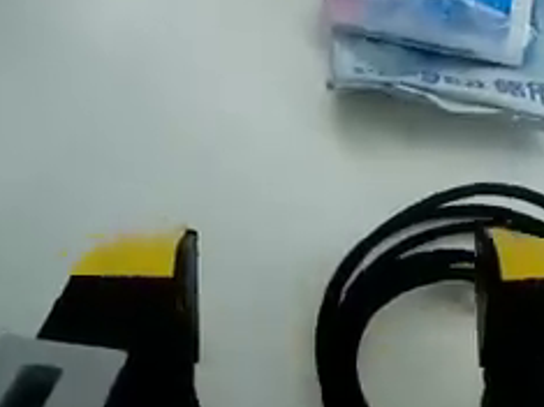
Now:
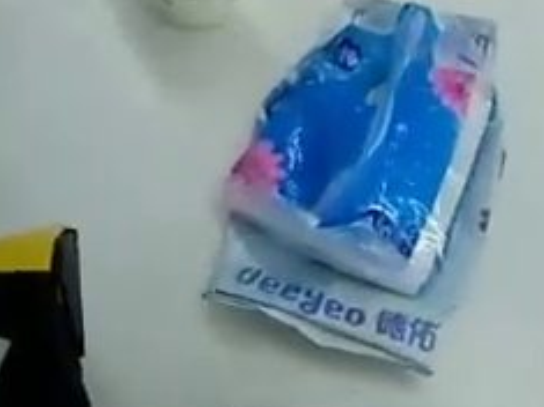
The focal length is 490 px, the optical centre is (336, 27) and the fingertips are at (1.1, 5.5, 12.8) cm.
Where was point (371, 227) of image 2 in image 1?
[466, 9]
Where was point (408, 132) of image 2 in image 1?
out of view
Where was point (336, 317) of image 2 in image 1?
[458, 85]
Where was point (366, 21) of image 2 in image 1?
out of view
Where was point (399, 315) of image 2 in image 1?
[513, 82]
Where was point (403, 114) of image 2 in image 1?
out of view
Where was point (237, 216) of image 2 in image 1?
[339, 29]
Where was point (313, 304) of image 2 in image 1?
[433, 79]
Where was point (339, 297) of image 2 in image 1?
[453, 74]
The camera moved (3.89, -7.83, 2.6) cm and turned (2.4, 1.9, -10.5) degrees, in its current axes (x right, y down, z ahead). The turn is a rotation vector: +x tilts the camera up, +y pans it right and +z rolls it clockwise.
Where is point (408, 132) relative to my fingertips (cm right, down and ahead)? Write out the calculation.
In image 1: out of view, so can't triangulate
Depth by eye: about 23.4 cm
Right of the camera: about 3.5 cm
Down from the camera: about 5.2 cm
From the fingertips = (right, down, depth) - fingertips = (3.5, 5.2, 23.4) - (1.1, 5.5, 12.8) = (2.4, -0.3, 10.6) cm
Between the fingers? no
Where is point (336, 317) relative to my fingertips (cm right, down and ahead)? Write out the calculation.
In image 1: (458, 85)
Lens distortion: too large to triangulate
Depth by eye: about 17.8 cm
Right of the camera: about 0.0 cm
Down from the camera: about 12.1 cm
From the fingertips = (right, down, depth) - fingertips = (0.0, 12.1, 17.8) - (1.1, 5.5, 12.8) = (-1.1, 6.6, 5.0) cm
Between the fingers? no
